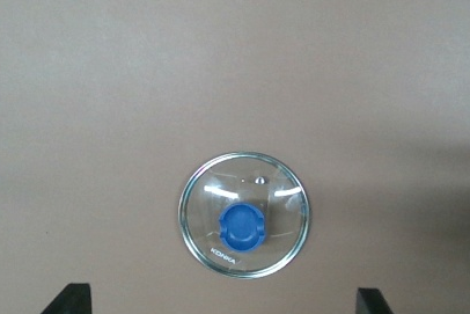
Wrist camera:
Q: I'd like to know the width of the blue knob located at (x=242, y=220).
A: roughly 5.3cm
